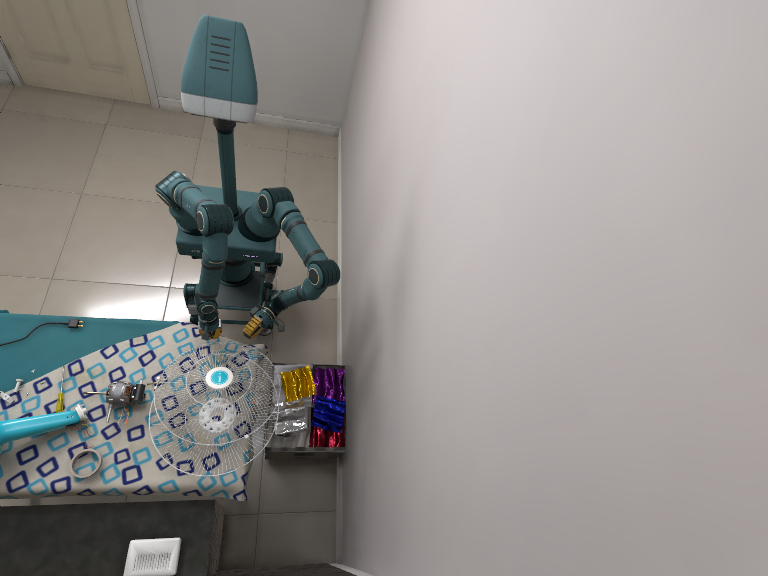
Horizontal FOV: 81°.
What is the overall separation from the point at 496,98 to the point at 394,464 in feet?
3.547

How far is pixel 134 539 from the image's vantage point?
1.526m

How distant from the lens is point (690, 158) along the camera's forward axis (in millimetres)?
465

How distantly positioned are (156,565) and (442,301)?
1318mm

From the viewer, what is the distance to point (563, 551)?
608 mm

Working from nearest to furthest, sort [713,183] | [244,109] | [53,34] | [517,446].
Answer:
[713,183], [517,446], [244,109], [53,34]

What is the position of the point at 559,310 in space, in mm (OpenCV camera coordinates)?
(259, 33, 657)

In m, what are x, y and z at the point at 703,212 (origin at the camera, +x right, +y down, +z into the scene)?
(0.319, -0.075, 0.446)

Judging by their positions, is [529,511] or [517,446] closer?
[529,511]

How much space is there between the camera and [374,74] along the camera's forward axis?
227.5 cm

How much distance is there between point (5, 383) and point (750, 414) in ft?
6.568

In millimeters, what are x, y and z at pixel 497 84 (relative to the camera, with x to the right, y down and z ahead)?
(232, -416, 912)

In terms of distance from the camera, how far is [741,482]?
39.1 cm

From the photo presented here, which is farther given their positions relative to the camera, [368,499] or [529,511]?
[368,499]

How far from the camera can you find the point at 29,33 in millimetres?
2720

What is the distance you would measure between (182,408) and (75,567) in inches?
22.44

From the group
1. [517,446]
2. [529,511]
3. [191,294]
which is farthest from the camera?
[191,294]

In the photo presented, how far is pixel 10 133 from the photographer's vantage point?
2.824 meters

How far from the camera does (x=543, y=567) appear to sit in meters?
0.647

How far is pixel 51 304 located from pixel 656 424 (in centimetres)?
283.6

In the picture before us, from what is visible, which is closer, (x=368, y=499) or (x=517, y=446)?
(x=517, y=446)

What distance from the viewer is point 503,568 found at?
2.458 ft

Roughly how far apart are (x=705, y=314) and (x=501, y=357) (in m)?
0.401
